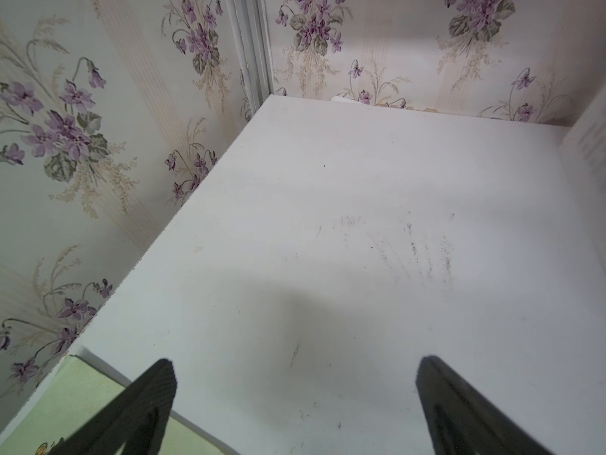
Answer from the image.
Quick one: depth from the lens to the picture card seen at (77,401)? 18.9 cm
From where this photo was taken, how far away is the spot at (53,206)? 22.9 cm
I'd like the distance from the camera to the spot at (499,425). 6.5 cm
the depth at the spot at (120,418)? 6.7 cm
